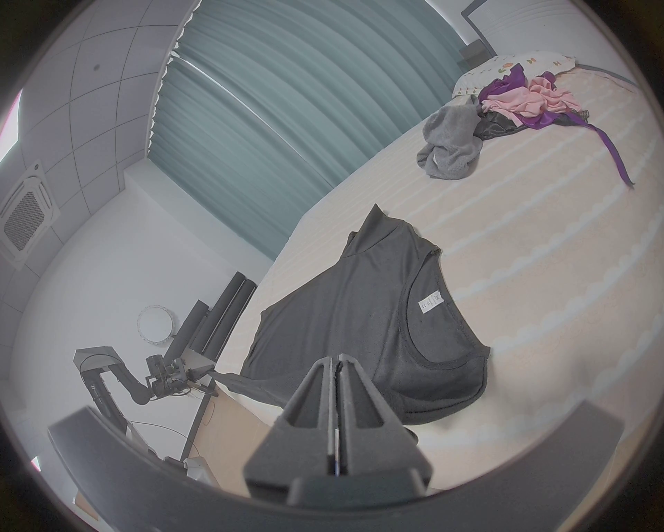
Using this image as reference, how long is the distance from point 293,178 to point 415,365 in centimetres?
191.1

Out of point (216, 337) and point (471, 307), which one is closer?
point (471, 307)

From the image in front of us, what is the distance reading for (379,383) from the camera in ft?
0.591

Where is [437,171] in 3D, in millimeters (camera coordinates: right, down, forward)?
(248, -219, 352)

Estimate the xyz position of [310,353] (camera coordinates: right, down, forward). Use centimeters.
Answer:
(-4.0, 16.6, 31.8)

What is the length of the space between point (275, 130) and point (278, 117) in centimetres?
12.9

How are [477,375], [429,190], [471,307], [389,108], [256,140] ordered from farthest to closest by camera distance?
[256,140] > [389,108] > [429,190] > [471,307] > [477,375]

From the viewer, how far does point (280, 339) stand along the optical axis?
43.8cm

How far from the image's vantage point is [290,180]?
1.746 meters

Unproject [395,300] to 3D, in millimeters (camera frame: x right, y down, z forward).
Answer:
(94, 51, 251)

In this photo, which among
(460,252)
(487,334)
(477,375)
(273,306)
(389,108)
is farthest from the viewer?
(389,108)

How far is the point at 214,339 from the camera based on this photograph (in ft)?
5.934

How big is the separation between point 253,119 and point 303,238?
1.376 metres

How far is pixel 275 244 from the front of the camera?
2515 millimetres

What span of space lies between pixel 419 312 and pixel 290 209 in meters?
2.025

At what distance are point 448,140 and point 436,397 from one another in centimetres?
44.0

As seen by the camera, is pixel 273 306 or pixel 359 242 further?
pixel 273 306

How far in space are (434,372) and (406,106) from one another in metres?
1.686

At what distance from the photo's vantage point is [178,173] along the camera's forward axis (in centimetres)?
182.0

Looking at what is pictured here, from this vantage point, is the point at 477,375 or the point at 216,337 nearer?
the point at 477,375

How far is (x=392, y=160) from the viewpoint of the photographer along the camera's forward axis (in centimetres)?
75.0

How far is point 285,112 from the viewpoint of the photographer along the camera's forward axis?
124.7 cm

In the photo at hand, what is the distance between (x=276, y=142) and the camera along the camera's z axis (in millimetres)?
1467
